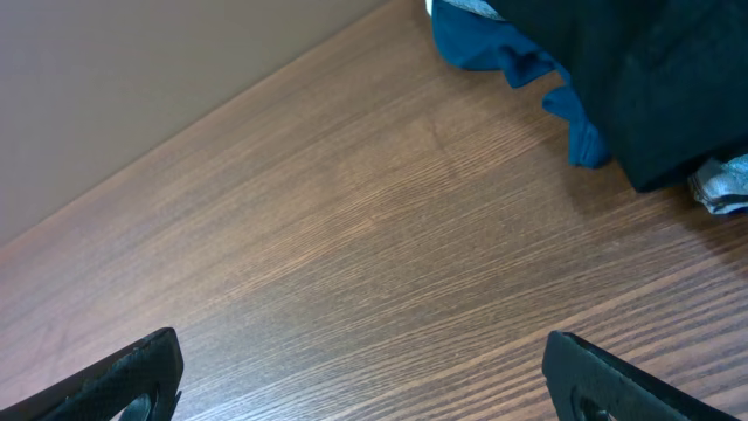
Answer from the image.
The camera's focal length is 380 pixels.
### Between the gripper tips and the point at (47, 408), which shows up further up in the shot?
The gripper tips are further up in the shot.

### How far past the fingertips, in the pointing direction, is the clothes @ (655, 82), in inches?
Around 5.0 in to go.

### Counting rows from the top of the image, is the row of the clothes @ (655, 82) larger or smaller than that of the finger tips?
The row number is smaller for the clothes @ (655, 82).

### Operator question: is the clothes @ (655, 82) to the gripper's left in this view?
No

